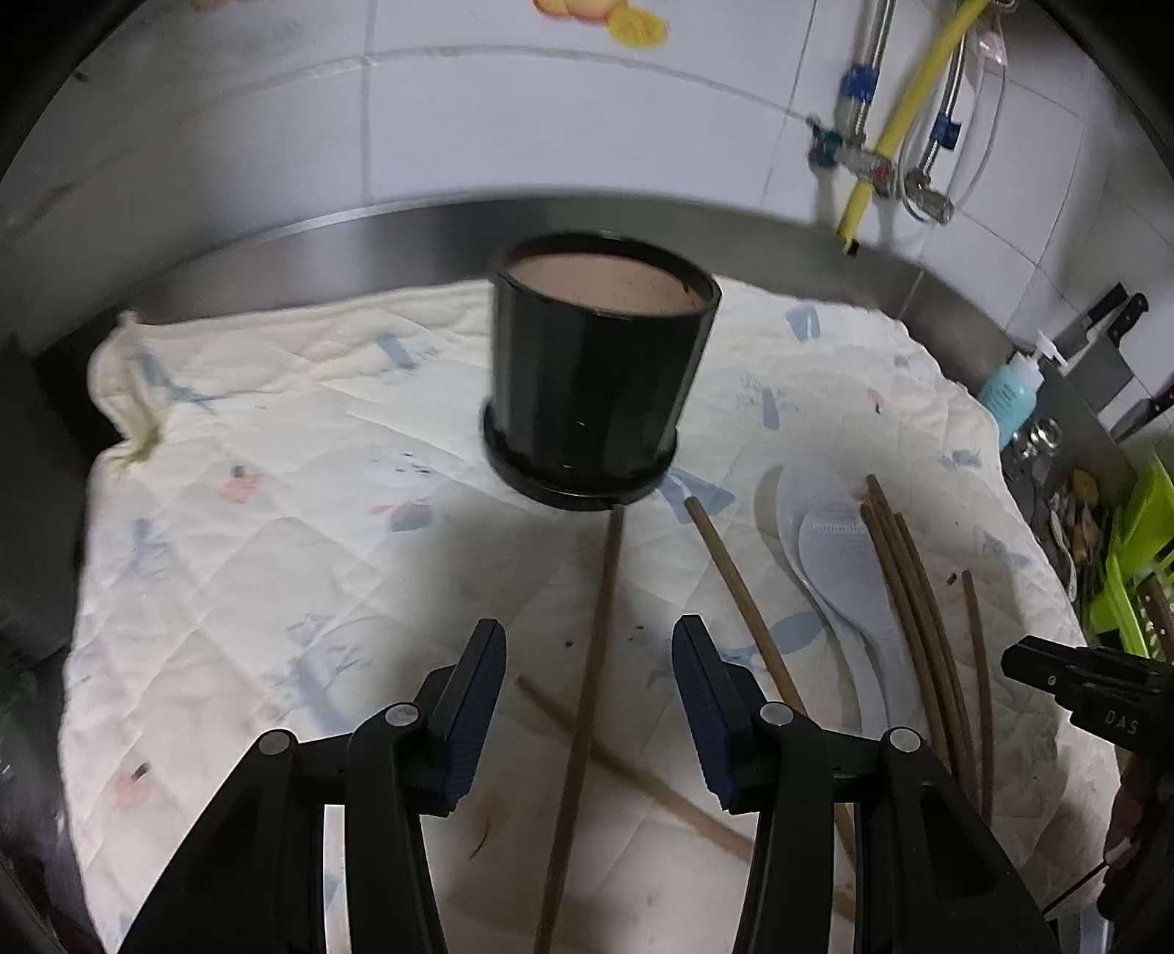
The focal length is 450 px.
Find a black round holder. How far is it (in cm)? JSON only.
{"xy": [599, 375], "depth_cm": 17.2}
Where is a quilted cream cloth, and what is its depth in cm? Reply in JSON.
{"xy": [293, 529], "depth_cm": 19.6}
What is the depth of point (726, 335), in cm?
35.0
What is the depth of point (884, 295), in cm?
43.5
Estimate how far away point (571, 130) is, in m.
0.232
